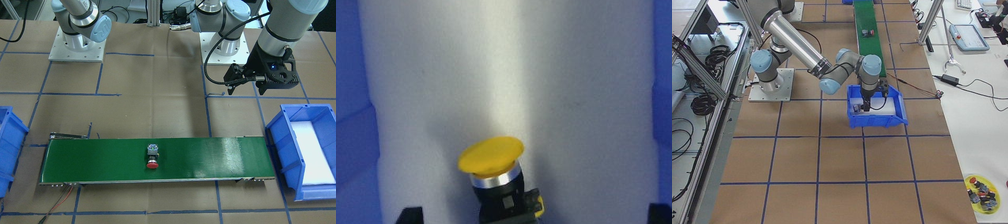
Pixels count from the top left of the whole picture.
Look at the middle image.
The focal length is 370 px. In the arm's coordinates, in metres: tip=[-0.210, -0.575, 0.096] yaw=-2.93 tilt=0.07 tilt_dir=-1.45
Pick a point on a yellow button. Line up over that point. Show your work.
Yellow button: at (493, 161)
Where the gripper would land: (525, 169)
Offset right in the picture ~ -0.018 m
Offset up in the picture ~ 0.012 m
Picture right, in the arm's axes = (cos(yaw), sin(yaw)) = (cos(-2.93), sin(-2.93)) = (-0.978, -0.210)
Picture up, in the arm's axes = (-sin(yaw), cos(yaw)) = (0.210, -0.978)
Move = offset right * picture right + offset up * picture up = -0.018 * (-0.978, -0.210) + 0.012 * (0.210, -0.978) = (0.020, -0.008) m
Goal = tip + move = (-0.210, -0.575) + (0.020, -0.008) = (-0.190, -0.583) m
Length of the move = sqrt(0.020**2 + (-0.008)**2) = 0.022 m
Already lined up (within 0.02 m)? 0.022 >= 0.02, so no
